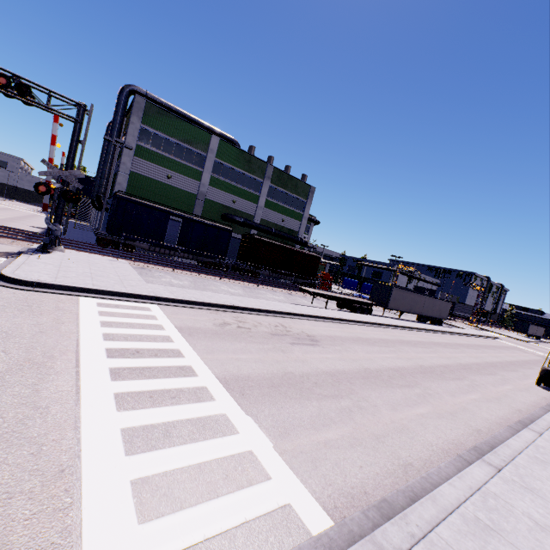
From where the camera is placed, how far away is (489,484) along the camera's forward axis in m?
4.98

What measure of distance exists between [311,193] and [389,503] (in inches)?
1587

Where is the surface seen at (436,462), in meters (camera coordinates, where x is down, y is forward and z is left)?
(3.88, 5.68, -3.33)

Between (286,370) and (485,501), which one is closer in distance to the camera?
(485,501)

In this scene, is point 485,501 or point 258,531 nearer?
point 258,531

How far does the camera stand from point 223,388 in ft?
21.0

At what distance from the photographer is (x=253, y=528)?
3338 millimetres

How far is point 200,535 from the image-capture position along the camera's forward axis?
309cm

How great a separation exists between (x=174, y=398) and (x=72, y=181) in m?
16.4

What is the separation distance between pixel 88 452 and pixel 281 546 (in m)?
2.80

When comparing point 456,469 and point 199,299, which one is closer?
point 456,469

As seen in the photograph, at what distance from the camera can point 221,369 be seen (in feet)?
24.1

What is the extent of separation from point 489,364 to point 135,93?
38256 mm

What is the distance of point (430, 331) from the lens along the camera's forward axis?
1145 inches

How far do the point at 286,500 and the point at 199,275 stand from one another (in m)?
21.6

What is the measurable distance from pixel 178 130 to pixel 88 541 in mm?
33285

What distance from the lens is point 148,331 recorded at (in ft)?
28.7

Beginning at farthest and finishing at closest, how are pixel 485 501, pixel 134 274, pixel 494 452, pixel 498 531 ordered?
pixel 134 274 → pixel 494 452 → pixel 485 501 → pixel 498 531

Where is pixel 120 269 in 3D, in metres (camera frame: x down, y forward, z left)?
(-0.34, 16.77, 9.40)

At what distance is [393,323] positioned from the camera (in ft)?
83.6

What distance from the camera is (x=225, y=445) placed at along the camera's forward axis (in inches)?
181

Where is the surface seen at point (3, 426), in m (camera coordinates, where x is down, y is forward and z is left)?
(2.12, 3.84, 3.79)

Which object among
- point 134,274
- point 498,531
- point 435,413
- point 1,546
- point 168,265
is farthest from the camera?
point 168,265
